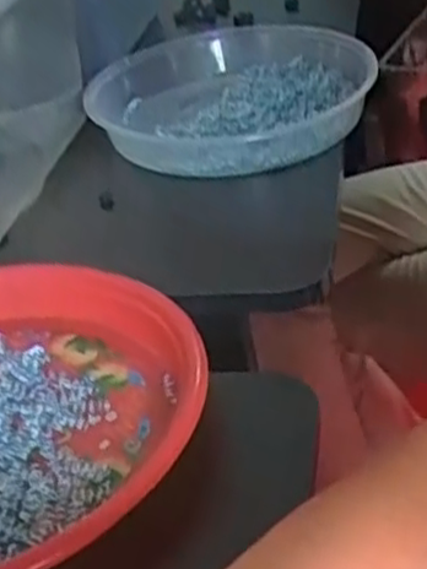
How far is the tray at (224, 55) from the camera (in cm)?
67.1
